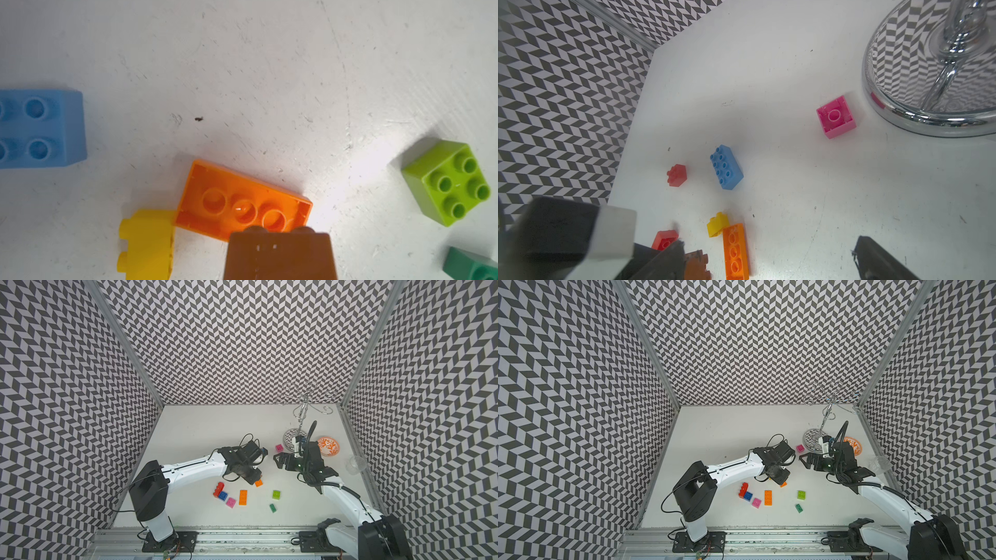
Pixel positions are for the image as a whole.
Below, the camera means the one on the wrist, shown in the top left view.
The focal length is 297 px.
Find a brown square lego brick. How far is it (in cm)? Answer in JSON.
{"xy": [279, 275], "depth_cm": 8.4}
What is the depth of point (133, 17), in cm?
14.9
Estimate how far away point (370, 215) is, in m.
0.176
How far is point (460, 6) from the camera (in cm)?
17.3
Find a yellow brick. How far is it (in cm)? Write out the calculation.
Location: (146, 246)
Edges: (127, 246), (174, 249)
Span in the image = sqrt((174 - 127)^2 + (249 - 246)^2) = 47 px
Physical span ≈ 2.2 cm
Depth = focal length * physical span / span in the image = 297 * 2.2 / 47 = 13.9 cm
